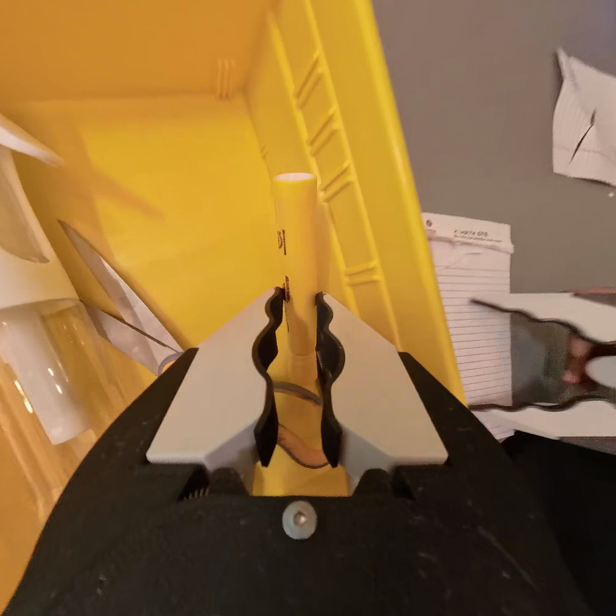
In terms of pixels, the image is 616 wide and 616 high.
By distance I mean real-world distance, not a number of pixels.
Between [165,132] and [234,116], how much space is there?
44 mm

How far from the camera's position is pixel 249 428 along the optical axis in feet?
0.222

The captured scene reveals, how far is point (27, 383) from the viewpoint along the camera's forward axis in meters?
0.115

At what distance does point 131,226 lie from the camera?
0.162 m

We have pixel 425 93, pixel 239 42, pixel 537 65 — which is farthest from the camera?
pixel 537 65

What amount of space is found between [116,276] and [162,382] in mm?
99

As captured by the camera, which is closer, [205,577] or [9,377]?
[205,577]

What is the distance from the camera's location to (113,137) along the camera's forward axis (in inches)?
6.37

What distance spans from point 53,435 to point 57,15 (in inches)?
6.58

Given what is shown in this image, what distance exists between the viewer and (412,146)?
0.248m

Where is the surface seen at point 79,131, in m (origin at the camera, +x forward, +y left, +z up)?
(0.156, 0.119, 0.091)

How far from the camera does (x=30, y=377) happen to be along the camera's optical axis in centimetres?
11.5

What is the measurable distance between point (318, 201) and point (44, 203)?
0.453 feet

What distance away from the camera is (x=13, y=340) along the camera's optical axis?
0.368 feet

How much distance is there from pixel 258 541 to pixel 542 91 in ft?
1.478

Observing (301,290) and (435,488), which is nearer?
(435,488)

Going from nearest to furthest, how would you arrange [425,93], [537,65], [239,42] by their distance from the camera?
[239,42], [425,93], [537,65]

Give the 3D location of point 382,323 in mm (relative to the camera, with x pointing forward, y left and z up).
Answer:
(149, -38, -8)

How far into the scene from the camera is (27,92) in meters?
0.143

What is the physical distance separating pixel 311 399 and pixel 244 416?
112 millimetres

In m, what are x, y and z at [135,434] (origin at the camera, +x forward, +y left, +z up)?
(0.067, 0.040, -0.030)

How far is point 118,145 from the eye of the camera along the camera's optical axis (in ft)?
0.533
